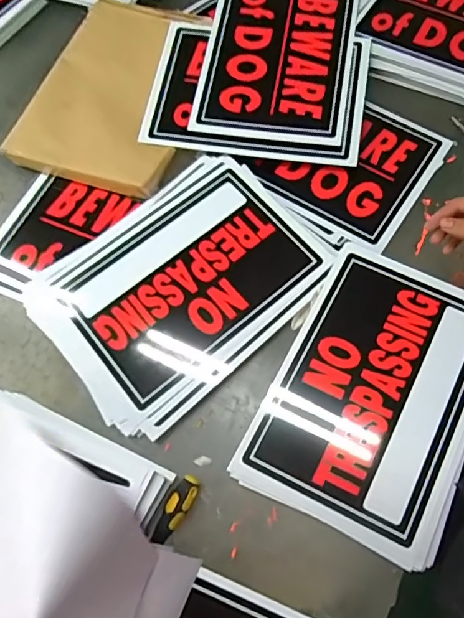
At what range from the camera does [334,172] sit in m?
0.781

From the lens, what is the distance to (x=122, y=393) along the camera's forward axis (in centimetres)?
72.1

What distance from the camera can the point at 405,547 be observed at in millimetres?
567

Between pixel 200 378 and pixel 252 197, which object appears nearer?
pixel 200 378

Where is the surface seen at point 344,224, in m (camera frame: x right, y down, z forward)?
(0.182, -0.133, 0.751)

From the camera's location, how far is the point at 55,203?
87.6 cm

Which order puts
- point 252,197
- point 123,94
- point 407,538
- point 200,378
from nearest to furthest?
point 407,538 → point 200,378 → point 252,197 → point 123,94

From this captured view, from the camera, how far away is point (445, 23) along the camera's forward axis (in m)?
0.805

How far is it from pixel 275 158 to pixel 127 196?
247mm

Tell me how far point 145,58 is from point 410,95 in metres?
0.477

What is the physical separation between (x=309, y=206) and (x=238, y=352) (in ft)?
0.855

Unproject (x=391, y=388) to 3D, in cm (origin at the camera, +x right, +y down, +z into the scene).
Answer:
(21.7, 10.6, 63.1)

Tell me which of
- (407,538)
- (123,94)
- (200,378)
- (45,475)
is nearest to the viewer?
(407,538)

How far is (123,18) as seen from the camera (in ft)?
3.182

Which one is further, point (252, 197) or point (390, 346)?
point (252, 197)

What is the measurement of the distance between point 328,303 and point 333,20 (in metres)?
0.527

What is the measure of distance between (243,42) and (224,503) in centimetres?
75.0

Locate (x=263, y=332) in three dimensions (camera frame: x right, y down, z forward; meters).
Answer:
(0.054, 0.032, 0.713)

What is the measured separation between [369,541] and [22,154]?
0.773 m

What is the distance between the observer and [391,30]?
2.714ft

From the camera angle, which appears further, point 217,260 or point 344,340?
point 217,260

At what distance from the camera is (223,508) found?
65.0cm

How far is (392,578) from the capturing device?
581mm
